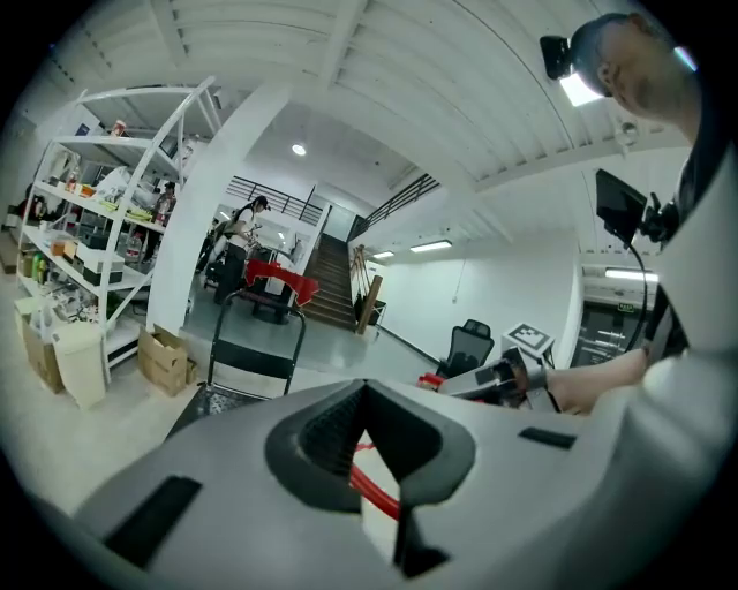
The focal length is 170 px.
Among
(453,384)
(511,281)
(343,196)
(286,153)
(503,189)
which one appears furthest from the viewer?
(343,196)

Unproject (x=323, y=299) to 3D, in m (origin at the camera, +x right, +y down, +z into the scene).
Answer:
(-0.951, 0.100, 3.812)

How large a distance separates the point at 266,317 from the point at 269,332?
0.485 m

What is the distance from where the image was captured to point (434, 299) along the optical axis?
3.651m

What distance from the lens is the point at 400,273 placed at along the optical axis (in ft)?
16.662

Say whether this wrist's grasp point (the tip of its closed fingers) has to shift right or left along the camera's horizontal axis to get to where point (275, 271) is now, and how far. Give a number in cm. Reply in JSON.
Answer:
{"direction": "left", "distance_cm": 110.1}

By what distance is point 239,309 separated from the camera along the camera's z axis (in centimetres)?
220.8

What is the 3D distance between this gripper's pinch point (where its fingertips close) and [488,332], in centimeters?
217.3

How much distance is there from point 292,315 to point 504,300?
3552 mm

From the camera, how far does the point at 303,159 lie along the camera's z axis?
220.92 inches

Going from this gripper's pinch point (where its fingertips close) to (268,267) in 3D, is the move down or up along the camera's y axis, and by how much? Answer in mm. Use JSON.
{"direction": "up", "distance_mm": 376}

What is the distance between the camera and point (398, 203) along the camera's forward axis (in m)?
4.274

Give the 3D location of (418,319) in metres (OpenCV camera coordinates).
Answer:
(1.196, 0.586, 3.920)

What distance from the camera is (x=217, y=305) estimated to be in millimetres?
1953

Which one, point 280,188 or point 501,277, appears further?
point 280,188

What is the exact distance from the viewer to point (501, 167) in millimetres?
1384

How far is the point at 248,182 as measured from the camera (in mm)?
5327

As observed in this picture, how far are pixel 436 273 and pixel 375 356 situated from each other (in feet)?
8.028

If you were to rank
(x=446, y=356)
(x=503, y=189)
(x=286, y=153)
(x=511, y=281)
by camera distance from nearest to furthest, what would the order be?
(x=503, y=189), (x=511, y=281), (x=446, y=356), (x=286, y=153)

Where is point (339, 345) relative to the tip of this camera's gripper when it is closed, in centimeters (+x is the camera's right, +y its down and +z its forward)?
(-38.5, 66.4, 228.8)

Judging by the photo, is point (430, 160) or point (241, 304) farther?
point (241, 304)

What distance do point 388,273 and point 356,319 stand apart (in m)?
2.447

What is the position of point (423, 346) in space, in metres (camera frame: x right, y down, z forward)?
(1.212, 1.095, 3.502)

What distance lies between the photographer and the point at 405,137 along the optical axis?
142.0 centimetres

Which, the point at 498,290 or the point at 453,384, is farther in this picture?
the point at 498,290

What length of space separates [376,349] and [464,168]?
2857mm

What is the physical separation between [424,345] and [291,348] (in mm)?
2717
